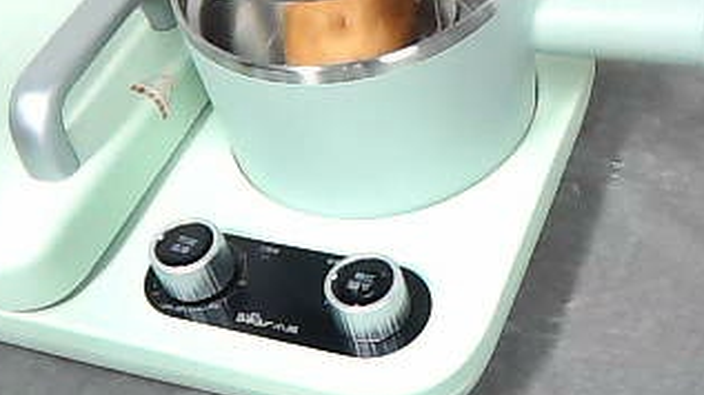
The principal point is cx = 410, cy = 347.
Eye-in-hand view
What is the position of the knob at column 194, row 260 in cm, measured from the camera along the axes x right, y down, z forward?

(-9.3, -3.7, 42.8)

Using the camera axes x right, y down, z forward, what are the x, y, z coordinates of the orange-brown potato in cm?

(-1.6, -13.7, 42.2)

